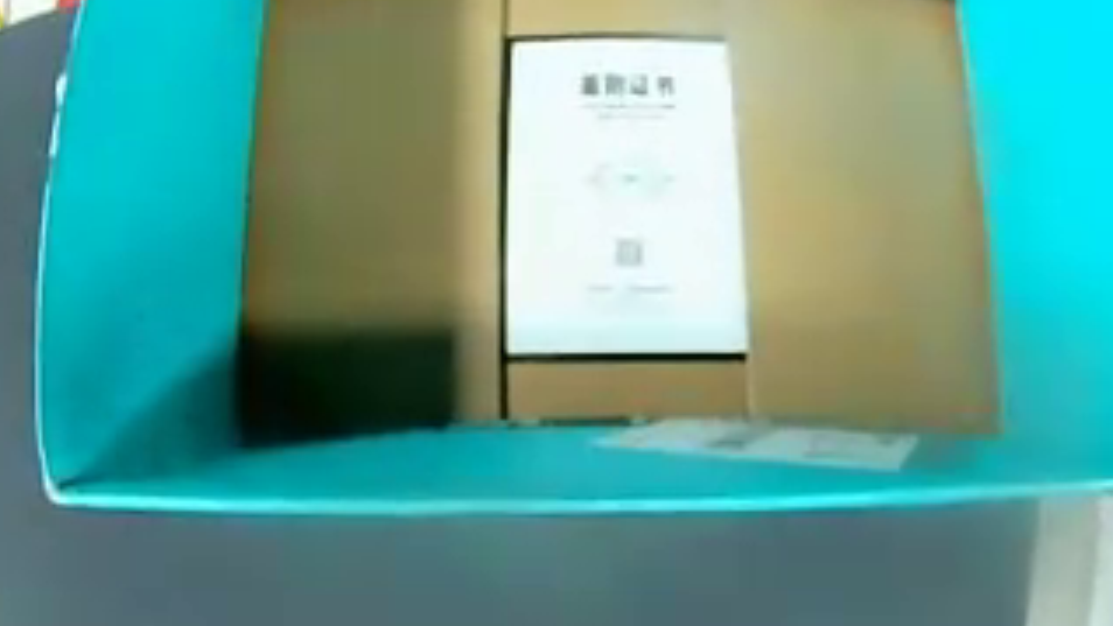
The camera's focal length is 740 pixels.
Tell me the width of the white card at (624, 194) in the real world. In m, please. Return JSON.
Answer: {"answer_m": 0.111}
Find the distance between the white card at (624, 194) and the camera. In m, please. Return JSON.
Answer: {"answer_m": 0.345}
